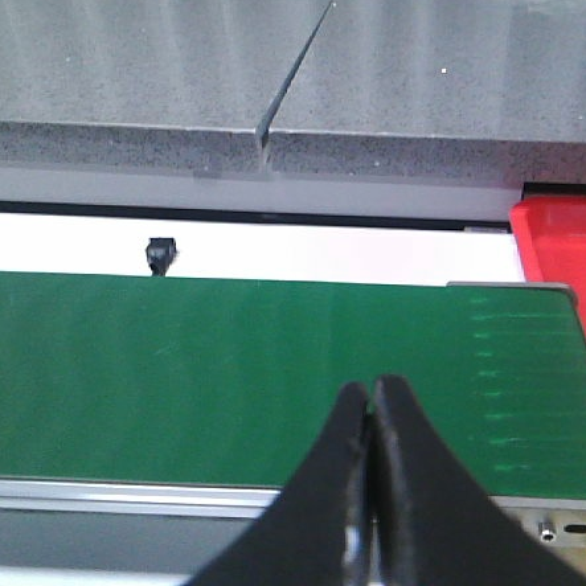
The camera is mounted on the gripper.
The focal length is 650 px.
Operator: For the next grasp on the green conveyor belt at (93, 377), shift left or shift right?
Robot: left
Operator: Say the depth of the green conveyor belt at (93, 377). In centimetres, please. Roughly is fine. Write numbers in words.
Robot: thirty-four centimetres
